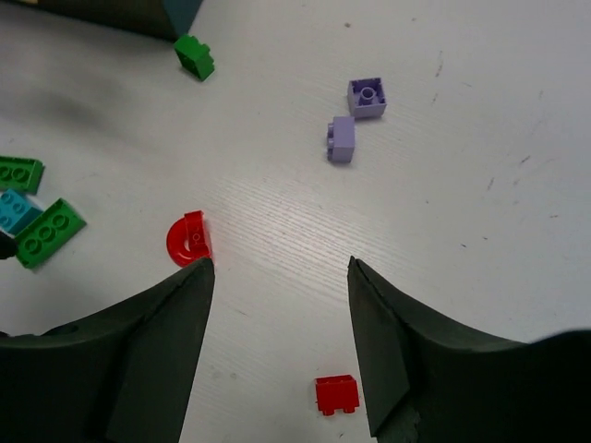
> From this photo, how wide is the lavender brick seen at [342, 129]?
0.024 meters
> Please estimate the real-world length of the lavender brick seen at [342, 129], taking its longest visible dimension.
0.042 meters
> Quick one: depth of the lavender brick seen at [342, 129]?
0.330 meters
